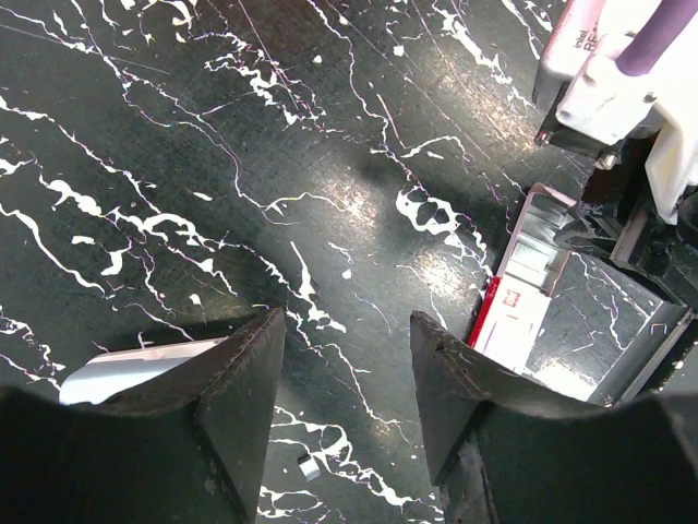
dist the surface at (579,242) to the surface at (620,181) ... 9.9 cm
distance from the surface at (287,364) to the surface at (161,30) ... 20.1 cm
the surface at (620,181) z-depth ... 15.6 cm
the surface at (660,110) camera range ... 11.1 cm
the surface at (161,30) camera distance ... 22.8 cm
closer to viewer the surface at (287,364) vs the surface at (82,452) ... the surface at (82,452)
viewer distance to the surface at (579,242) ... 24.7 cm
